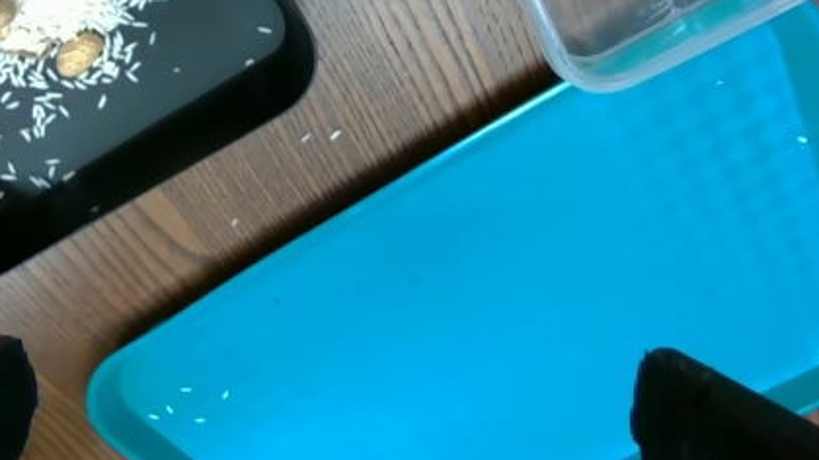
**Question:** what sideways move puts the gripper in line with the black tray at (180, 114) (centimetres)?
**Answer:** For the fingers to line up with the black tray at (180, 114), the hand should shift 7 cm to the left.

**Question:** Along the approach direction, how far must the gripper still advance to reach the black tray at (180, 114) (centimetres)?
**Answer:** Projected onto the approach axis, the distance from the fingertips to the black tray at (180, 114) comes to 19 cm.

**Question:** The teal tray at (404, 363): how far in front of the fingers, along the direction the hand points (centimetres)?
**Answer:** The gripper's remaining advance to be level with the teal tray at (404, 363) is 20 cm.

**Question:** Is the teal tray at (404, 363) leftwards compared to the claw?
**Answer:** no

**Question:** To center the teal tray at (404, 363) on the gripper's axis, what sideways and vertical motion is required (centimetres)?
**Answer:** The alignment correction needed for the teal tray at (404, 363) in gripper coordinates is 4 cm to the right and 20 cm down.

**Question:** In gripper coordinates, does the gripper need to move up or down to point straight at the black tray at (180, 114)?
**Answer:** To aim directly at the black tray at (180, 114), the end effector must shift, in its own frame, down.

